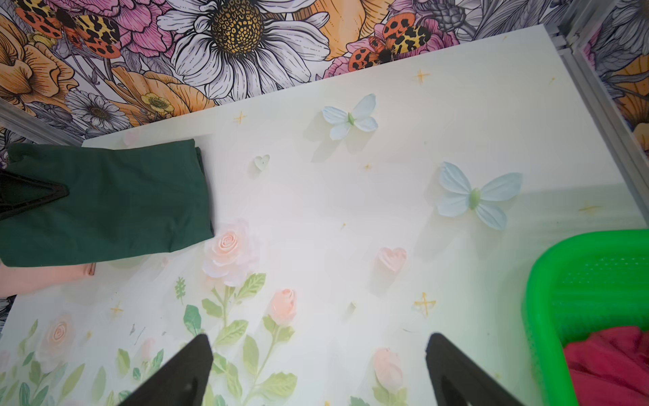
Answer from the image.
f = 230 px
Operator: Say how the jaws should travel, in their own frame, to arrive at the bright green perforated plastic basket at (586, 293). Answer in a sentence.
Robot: It's 29 centimetres to the right, 10 centimetres down and 13 centimetres forward.
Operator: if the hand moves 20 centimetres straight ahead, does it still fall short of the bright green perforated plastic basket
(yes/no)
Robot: No
